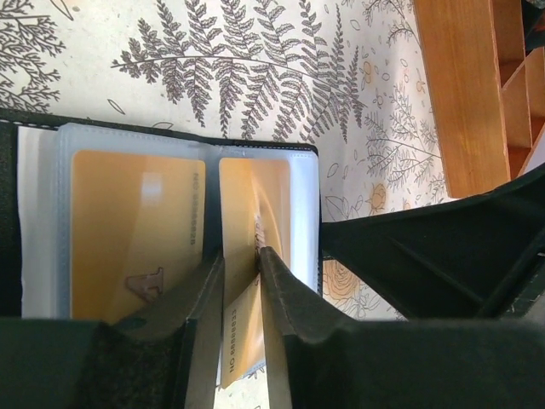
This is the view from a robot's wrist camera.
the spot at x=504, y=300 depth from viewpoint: 5 inches
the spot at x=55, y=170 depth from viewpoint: 3 inches
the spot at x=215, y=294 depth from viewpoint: 4 inches
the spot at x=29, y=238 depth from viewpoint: 4 inches
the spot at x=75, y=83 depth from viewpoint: 4 inches
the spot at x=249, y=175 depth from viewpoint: 6 inches
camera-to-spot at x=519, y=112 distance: 13 inches
